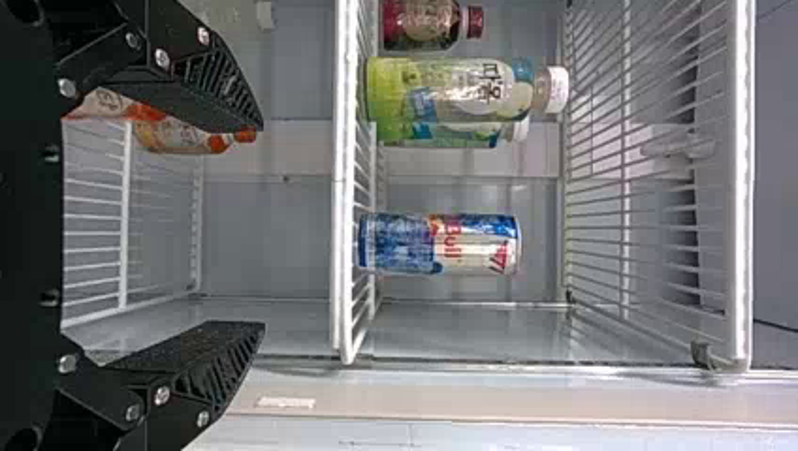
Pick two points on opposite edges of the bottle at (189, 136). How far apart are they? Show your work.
Actual span ≈ 13.1 cm
Opposite edges: (138, 136), (255, 136)
Span in the image = 255 - 138 = 117 px
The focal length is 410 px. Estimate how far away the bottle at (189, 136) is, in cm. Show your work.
Distance = focal length × actual span / span in the image = 410 × 13.1 / 117 = 45.9 cm
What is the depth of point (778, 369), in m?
0.31
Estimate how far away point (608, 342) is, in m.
0.39
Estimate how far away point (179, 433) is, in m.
0.11
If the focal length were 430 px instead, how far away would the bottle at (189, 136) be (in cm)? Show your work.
Distance = focal length × actual span / span in the image = 430 × 13.1 / 117 = 48.1 cm
